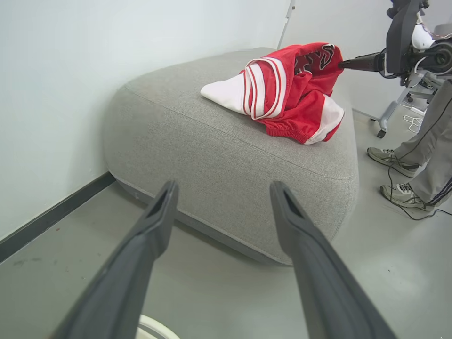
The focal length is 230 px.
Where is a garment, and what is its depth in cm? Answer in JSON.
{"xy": [278, 92], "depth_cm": 38.7}
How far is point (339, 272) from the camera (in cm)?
7.9
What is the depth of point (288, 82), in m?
0.383
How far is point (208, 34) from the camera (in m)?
0.767
